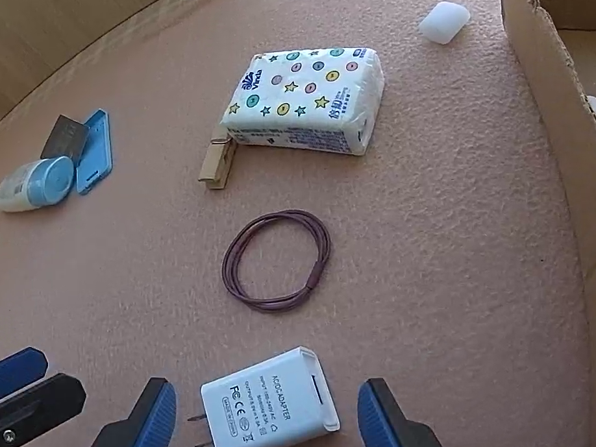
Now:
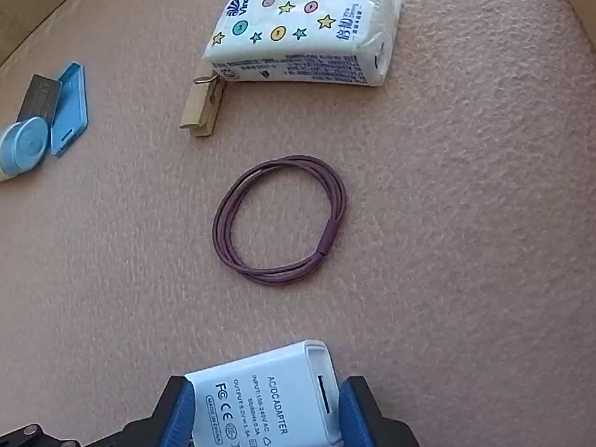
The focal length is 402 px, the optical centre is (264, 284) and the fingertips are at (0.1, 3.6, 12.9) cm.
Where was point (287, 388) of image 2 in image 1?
[288, 384]
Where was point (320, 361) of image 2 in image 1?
[312, 364]
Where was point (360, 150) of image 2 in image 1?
[343, 207]
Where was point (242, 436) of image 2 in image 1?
[254, 427]
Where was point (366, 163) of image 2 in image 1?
[347, 217]
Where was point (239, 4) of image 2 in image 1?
[252, 79]
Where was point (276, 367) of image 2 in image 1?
[279, 368]
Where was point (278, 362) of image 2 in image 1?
[280, 365]
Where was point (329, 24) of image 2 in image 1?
[324, 104]
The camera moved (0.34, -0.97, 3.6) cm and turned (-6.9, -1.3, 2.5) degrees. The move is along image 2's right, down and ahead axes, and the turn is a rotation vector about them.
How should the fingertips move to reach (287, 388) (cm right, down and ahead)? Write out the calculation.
Match in image 1: (288, 384)
Lens distortion: small
Without the rotation = (288, 384) rotated by (6.9, 1.3, -2.5) degrees = (300, 333)
Shift in y = 333 - 388 = -55 px
Pixels from centre = 333 - 284 = 49 px
Depth = (focal length * move down - pixels from centre * move ahead) / shift = (402 * (-0.97) - 49 * 3.6) / (-55) = (-389.94 - 176.4) / (-55) = -566.34 / (-55) = 10.3 cm
Right of the camera = (x - centre x) * depth / focal length = (287 - 264) * 10.3 / 402 = 0.6 cm
Down from the camera = (y - centre y) * depth / focal length = (388 - 284) * 10.3 / 402 = 2.7 cm
From the fingertips = (right, down, depth) - fingertips = (0.6, 2.7, 10.3) - (0.1, 3.6, 12.9) = (0.5, -0.9, -2.6) cm
Between the fingers? maybe
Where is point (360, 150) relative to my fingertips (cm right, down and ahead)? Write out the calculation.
Match in image 1: (343, 207)
Lens distortion: small
Without the rotation = (343, 207) rotated by (6.9, 1.3, -2.5) degrees = (351, 151)
Shift in x = 351 - 360 = -9 px, too small to triangulate
Depth: about 13.5 cm
Right of the camera: about 3.4 cm
Down from the camera: about -4.8 cm
From the fingertips = (right, down, depth) - fingertips = (3.4, -4.8, 13.5) - (0.1, 3.6, 12.9) = (3.3, -8.4, 0.6) cm
Between the fingers? no
